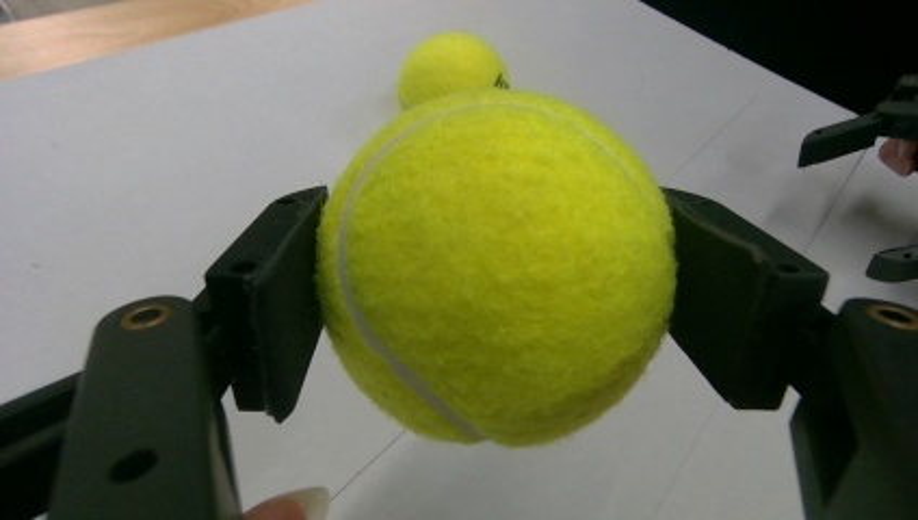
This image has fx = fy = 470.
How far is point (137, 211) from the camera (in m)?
0.231
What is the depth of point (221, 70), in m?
0.308
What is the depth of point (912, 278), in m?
0.235
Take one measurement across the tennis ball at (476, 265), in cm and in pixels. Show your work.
Actual size: about 6.9 cm
Edges: (319, 257), (674, 277)
Size in pixels = sqrt((674 - 319)^2 + (277 - 257)^2) = 356 px
